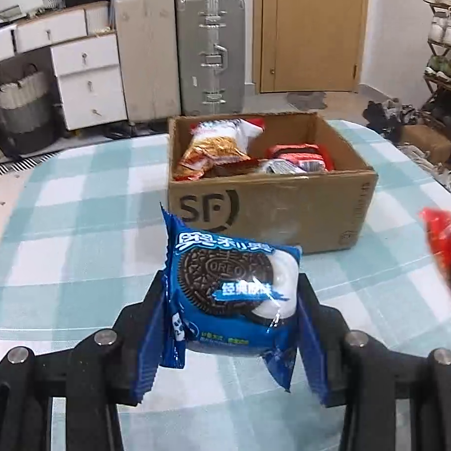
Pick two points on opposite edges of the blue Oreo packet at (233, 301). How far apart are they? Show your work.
Actual span ≈ 5.1 cm
Endpoints: (164, 288), (295, 313)
Span in the image = sqrt((295 - 164)^2 + (313 - 288)^2) = 133 px
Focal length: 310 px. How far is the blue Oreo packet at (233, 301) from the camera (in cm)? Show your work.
Depth = focal length * actual span / span in the image = 310 * 5.1 / 133 = 11.9 cm
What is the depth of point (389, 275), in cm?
31.1
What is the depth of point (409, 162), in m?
0.524
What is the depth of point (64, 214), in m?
0.395
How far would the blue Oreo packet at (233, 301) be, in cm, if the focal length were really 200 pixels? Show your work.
Depth = focal length * actual span / span in the image = 200 * 5.1 / 133 = 7.7 cm
